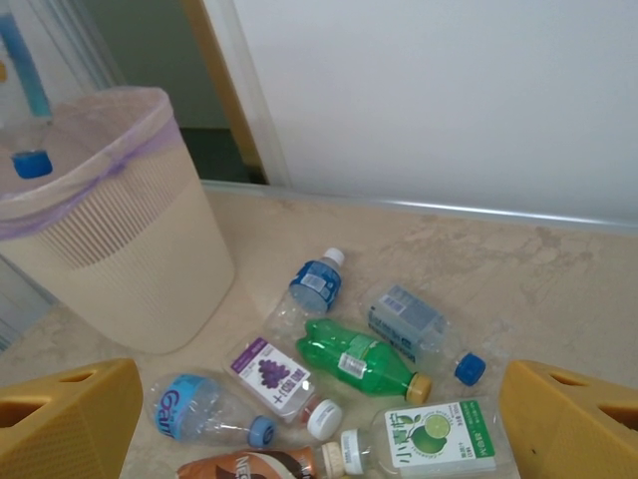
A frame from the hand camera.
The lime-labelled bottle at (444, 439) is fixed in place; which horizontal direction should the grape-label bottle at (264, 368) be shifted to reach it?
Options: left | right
right
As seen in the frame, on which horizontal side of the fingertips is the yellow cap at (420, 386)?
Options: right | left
right
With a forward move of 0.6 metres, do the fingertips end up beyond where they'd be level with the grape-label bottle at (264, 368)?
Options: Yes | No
Yes
